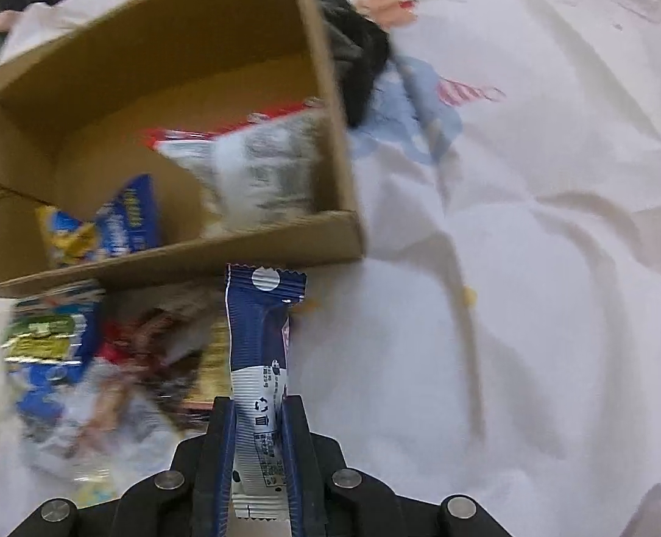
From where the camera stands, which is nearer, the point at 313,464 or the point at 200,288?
the point at 313,464

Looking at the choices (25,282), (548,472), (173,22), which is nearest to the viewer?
(548,472)

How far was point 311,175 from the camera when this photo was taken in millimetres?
210

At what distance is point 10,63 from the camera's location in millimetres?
225

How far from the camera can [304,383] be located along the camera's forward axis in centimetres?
20.3

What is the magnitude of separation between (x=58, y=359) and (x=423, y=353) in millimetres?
231

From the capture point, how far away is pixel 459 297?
0.203 meters

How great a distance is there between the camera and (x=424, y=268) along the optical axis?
0.219 meters

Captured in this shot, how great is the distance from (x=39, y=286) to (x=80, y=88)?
18.4 centimetres

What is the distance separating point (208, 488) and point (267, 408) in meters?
0.051

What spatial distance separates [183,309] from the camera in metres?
0.225

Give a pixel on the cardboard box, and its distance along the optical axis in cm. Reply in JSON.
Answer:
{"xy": [164, 267], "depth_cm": 20.5}

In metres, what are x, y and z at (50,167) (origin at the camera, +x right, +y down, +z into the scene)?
(-0.269, -0.112, 0.287)

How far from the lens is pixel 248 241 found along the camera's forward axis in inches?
7.32

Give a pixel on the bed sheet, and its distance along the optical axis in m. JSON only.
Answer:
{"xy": [547, 303], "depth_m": 0.189}

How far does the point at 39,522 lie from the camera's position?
42 mm

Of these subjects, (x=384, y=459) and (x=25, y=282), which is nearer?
(x=384, y=459)

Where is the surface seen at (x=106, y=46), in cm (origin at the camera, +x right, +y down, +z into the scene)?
(-16.1, -18.3, 21.8)

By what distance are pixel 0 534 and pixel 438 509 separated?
0.355 m
